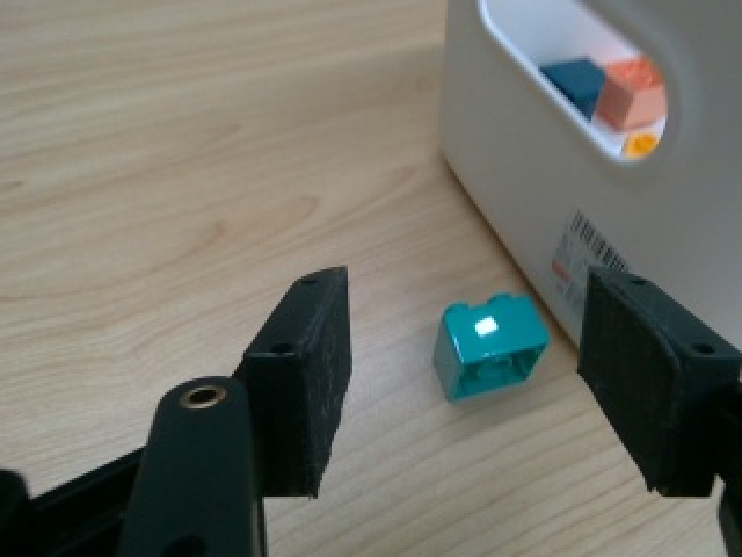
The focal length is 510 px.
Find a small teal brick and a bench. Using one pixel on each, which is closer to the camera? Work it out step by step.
Small teal brick: pixel (490, 349), depth ≈ 16.0 cm
Bench: pixel (135, 175), depth ≈ 23.1 cm
Comparison: 16.0 < 23.1
Closer: small teal brick
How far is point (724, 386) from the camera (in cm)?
7.0
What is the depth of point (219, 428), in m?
0.06
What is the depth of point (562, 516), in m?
0.16
